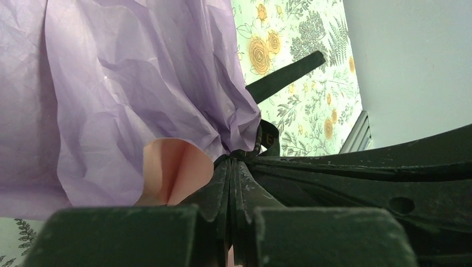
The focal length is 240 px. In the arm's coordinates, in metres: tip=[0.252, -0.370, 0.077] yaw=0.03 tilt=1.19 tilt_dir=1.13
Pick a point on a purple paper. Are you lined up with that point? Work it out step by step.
Purple paper: pixel (139, 67)
Where the gripper would land if it went straight down: (233, 166)
Offset right in the image ≈ -0.049 m
Offset up in the image ≈ 0.057 m
Image right, in the arm's axes = (cos(yaw), sin(yaw)) = (cos(0.03), sin(0.03)) = (1.000, 0.030)
Image up, in the arm's axes = (-sin(yaw), cos(yaw)) = (-0.030, 1.000)
Move = offset right × image right + offset up × image up = -0.049 × (1.000, 0.030) + 0.057 × (-0.030, 1.000) = (-0.051, 0.056) m
Goal = tip + move = (0.252, -0.370) + (-0.051, 0.056) = (0.201, -0.314) m
Length of the move = √((-0.051)² + 0.056²) = 0.076 m
Lined up (within 0.02 m)? 0.076 ≥ 0.02, so no
